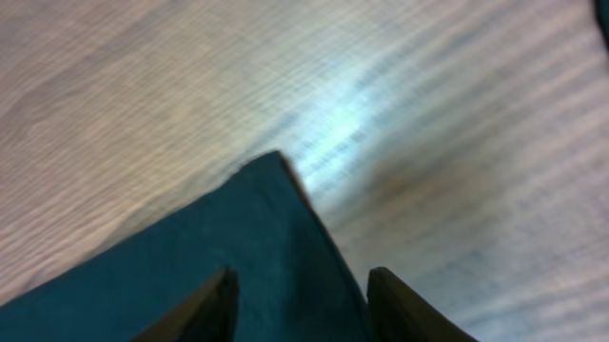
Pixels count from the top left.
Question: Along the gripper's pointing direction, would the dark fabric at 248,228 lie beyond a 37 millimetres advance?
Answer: Yes.

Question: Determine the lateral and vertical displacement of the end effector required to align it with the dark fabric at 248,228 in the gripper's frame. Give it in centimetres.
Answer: Left by 2.8 centimetres; down by 2.3 centimetres.

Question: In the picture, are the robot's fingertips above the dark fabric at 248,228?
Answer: No.

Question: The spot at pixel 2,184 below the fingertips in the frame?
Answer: No.

